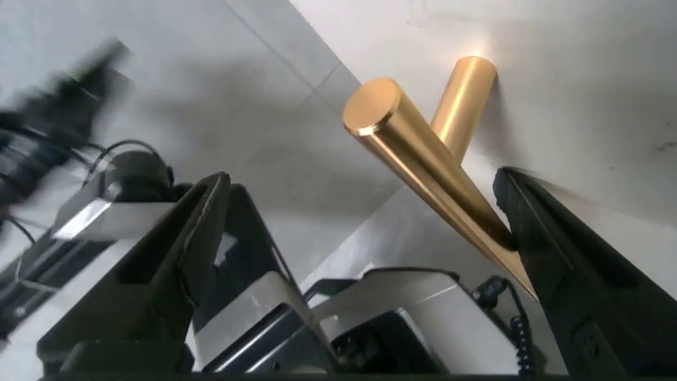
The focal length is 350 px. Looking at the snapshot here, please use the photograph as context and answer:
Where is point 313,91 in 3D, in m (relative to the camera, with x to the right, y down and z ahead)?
(-0.042, -0.177, 0.627)

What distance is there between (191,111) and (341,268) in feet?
1.843

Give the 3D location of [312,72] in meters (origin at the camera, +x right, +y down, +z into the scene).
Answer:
(-0.042, -0.204, 0.603)

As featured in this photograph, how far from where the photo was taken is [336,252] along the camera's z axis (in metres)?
0.971

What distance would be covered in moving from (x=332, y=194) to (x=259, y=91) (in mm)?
315

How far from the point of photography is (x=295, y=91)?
2.016ft

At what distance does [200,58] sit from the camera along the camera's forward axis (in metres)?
0.523

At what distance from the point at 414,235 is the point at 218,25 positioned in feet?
1.982

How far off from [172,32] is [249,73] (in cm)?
12.2

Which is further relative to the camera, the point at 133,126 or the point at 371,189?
the point at 371,189

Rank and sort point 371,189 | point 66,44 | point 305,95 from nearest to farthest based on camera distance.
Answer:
point 66,44 < point 305,95 < point 371,189

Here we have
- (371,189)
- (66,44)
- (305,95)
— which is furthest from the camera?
(371,189)

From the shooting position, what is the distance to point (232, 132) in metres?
0.625

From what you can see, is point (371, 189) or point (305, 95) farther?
point (371, 189)

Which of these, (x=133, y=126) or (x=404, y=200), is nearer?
(x=133, y=126)

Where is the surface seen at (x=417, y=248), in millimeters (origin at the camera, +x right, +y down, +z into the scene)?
(191, 139, 822)

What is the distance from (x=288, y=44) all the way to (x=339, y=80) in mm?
117

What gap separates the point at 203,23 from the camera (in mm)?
494

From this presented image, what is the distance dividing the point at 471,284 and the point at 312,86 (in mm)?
508

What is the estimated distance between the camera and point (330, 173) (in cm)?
77.4

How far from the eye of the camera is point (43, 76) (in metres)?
0.473

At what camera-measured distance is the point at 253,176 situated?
0.707 meters

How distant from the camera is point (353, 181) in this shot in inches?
32.17
